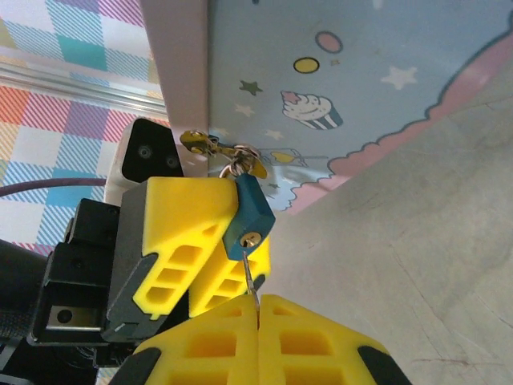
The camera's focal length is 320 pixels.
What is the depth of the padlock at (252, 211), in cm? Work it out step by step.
Actual size ≈ 2.9 cm
Endpoints: (243, 258), (258, 183)
Size in pixels = √((258 − 243)² + (258 − 183)²) = 76 px
Depth = focal length × actual size ÷ size in pixels = 320 × 2.9 ÷ 76 = 12.2 cm
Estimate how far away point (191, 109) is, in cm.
10.3
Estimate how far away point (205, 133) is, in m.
0.118
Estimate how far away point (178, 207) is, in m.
0.119
